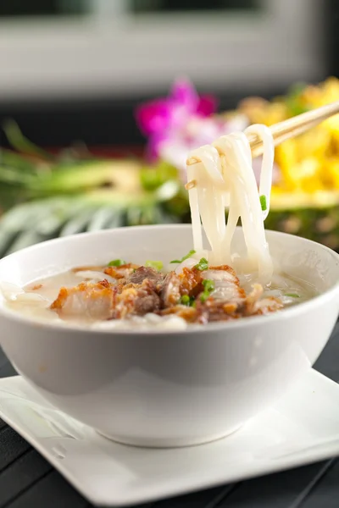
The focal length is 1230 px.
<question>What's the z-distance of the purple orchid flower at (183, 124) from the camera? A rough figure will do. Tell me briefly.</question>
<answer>The purple orchid flower at (183, 124) sits about 78 centimetres away.</answer>
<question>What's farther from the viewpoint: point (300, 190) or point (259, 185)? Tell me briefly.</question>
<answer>Probably point (300, 190).</answer>
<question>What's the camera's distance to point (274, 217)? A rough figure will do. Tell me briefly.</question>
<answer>Maybe 66 centimetres.</answer>
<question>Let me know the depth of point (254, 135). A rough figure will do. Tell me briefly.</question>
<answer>48 centimetres.</answer>
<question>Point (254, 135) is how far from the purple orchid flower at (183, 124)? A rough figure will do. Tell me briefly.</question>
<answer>It comes to 30 centimetres.</answer>
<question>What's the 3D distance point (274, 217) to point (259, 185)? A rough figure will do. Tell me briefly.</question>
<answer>About 18 centimetres, straight-line.</answer>
